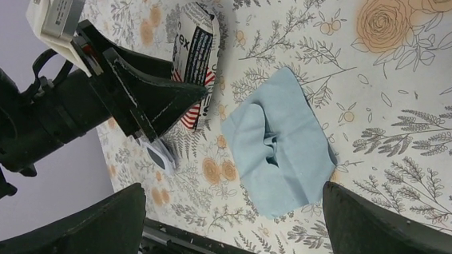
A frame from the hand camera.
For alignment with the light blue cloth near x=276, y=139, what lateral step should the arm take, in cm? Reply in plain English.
For the light blue cloth near x=276, y=139: 4.5cm right.
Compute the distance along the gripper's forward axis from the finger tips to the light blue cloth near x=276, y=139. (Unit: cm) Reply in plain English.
Something like 14.0cm.
